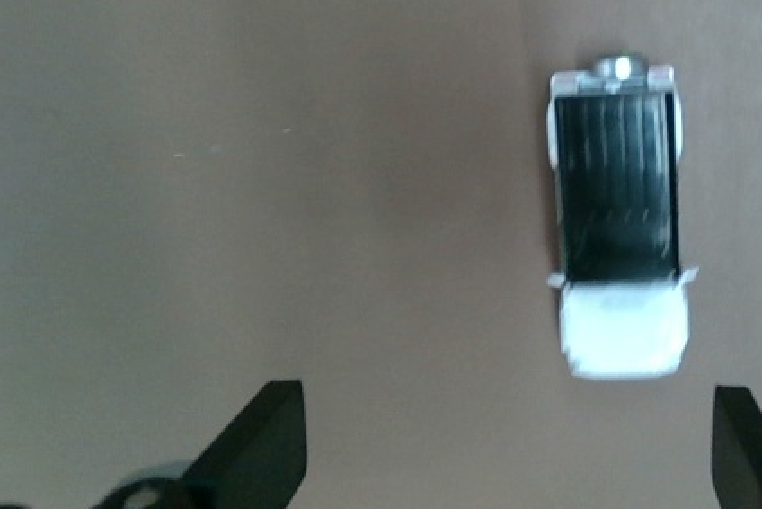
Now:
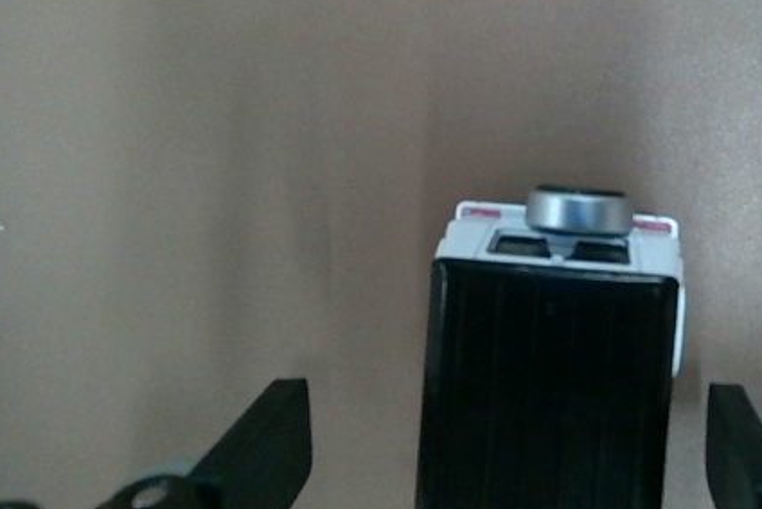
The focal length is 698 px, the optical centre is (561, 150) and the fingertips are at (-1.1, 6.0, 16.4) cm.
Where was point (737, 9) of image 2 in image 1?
out of view
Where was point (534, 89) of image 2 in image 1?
[582, 7]
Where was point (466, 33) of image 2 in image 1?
out of view
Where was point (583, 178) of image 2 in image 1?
[619, 51]
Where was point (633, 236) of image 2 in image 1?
[649, 77]
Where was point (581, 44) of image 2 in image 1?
out of view
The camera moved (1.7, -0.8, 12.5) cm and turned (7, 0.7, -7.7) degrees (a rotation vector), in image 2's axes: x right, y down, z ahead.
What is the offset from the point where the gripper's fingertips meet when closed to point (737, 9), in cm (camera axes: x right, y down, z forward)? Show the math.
Match in image 1: out of view, so can't triangulate
Depth by eye ≈ 16.7 cm
Right of the camera = (x − centre x) × depth ÷ focal length = (737 − 561) × 16.7 ÷ 698 = 4.2 cm
Down from the camera = (y − centre y) × depth ÷ focal length = (9 − 150) × 16.7 ÷ 698 = -3.4 cm
From the fingertips = (right, down, depth) − fingertips = (4.2, -3.4, 16.7) − (-1.1, 6.0, 16.4) = (5.3, -9.4, 0.3) cm
Between the fingers? no
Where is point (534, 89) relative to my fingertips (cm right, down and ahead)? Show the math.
Match in image 1: (582, 7)
Lens distortion: small
With the camera's turn undone = (582, 7) rotated by (-7, -0.7, 7.7) degrees = (586, 97)
Shift in x = 586 − 534 = 52 px
Pixels from centre = 586 − 561 = 25 px
Depth = (focal length × move right − pixels from centre × move ahead) ÷ shift = (698 × 1.7 − 25 × 12.5) ÷ 52 = (1186.6 − 312.5) ÷ 52 = 874.1 ÷ 52 = 16.8 cm
Right of the camera = (x − centre x) × depth ÷ focal length = (534 − 561) × 16.8 ÷ 698 = -0.6 cm
Down from the camera = (y − centre y) × depth ÷ focal length = (89 − 150) × 16.8 ÷ 698 = -1.5 cm
From the fingertips = (right, down, depth) − fingertips = (-0.6, -1.5, 16.8) − (-1.1, 6.0, 16.4) = (0.5, -7.5, 0.4) cm
Between the fingers? no
